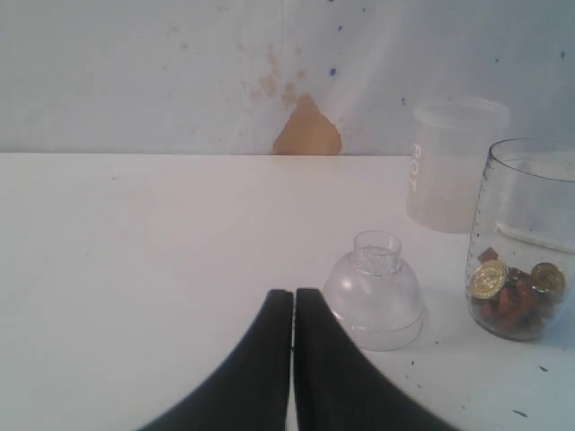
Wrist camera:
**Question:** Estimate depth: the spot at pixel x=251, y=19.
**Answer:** 64.8 cm.

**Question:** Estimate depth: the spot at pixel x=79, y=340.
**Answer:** 37.6 cm.

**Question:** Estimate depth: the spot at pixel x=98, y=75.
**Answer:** 68.5 cm.

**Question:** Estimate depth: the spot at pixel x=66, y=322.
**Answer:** 39.4 cm.

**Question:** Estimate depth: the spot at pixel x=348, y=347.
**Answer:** 8.6 cm.

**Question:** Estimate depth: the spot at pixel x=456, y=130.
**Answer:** 46.7 cm.

